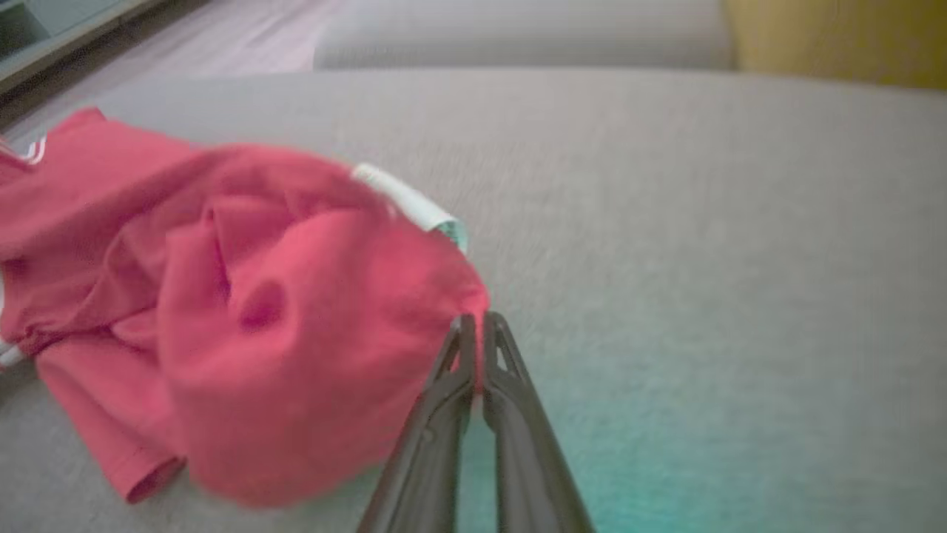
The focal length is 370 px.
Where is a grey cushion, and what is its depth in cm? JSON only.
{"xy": [382, 32], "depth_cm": 46.3}
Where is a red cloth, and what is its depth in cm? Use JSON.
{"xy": [234, 300], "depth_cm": 10.5}
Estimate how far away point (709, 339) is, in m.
0.128
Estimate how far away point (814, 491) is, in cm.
10.1
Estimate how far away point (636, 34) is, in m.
0.397
